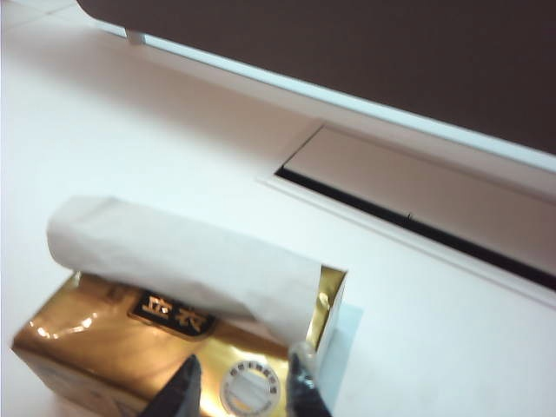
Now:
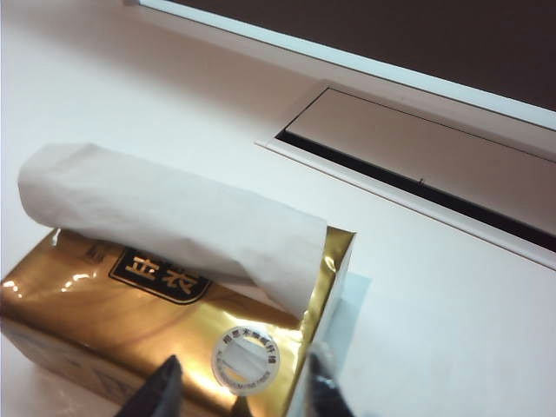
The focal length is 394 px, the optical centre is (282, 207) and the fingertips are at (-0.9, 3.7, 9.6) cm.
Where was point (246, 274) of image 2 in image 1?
[249, 314]
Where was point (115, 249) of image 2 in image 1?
[132, 290]
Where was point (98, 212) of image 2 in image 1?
[119, 259]
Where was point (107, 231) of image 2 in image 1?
[127, 275]
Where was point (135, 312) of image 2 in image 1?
[152, 348]
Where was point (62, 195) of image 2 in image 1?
[87, 244]
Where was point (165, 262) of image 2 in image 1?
[177, 302]
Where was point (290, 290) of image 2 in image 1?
[288, 328]
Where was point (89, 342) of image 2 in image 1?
[110, 376]
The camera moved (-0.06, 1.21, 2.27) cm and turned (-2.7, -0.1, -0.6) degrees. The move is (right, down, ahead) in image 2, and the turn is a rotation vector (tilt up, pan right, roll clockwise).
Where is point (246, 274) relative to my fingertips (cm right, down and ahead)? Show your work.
Match in image 1: (249, 314)
Lens distortion: small
Corrected for the turn = (249, 314) rotated by (2.7, 0.1, 0.6) degrees = (249, 294)
Shift in y = 294 - 274 = 20 px
Pixels from centre = 294 - 207 = 87 px
Depth = (focal length * move down - pixels from centre * move ahead) / shift = (394 * 1.21 - 87 * 2.27) / 20 = (476.74 - 197.49) / 20 = 279.25 / 20 = 14.0 cm
Right of the camera = (x - centre x) * depth / focal length = (246 - 282) * 14.0 / 394 = -1.3 cm
Down from the camera = (y - centre y) * depth / focal length = (274 - 207) * 14.0 / 394 = 2.4 cm
From the fingertips = (right, down, depth) - fingertips = (-1.3, 2.4, 14.0) - (-0.9, 3.7, 9.6) = (-0.4, -1.3, 4.4) cm
Between the fingers? no
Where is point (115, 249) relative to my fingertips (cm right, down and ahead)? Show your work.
Match in image 1: (132, 290)
Lens distortion: small
Corrected for the turn = (132, 290) rotated by (2.7, 0.1, 0.6) degrees = (133, 269)
Shift in y = 269 - 249 = 20 px
Pixels from centre = 269 - 207 = 62 px
Depth = (focal length * move down - pixels from centre * move ahead) / shift = (394 * 1.21 - 62 * 2.27) / 20 = (476.74 - 140.74) / 20 = 336 / 20 = 16.8 cm
Right of the camera = (x - centre x) * depth / focal length = (115 - 282) * 16.8 / 394 = -7.1 cm
Down from the camera = (y - centre y) * depth / focal length = (249 - 207) * 16.8 / 394 = 1.8 cm
From the fingertips = (right, down, depth) - fingertips = (-7.1, 1.8, 16.8) - (-0.9, 3.7, 9.6) = (-6.2, -1.9, 7.2) cm
Between the fingers? no
